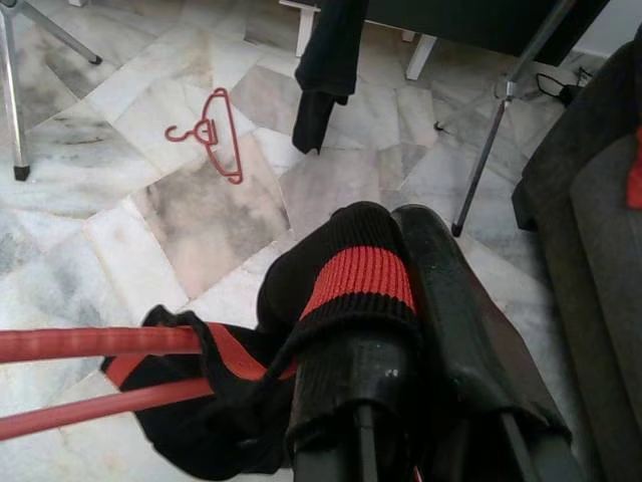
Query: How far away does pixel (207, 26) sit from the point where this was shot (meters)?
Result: 1.306 m
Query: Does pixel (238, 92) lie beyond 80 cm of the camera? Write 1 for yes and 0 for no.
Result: 1
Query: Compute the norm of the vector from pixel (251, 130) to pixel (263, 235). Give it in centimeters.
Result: 33.4 cm
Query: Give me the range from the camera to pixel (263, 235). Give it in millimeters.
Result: 931 mm
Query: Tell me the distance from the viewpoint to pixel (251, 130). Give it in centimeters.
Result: 109.9 cm
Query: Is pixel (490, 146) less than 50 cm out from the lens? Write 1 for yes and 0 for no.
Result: 0
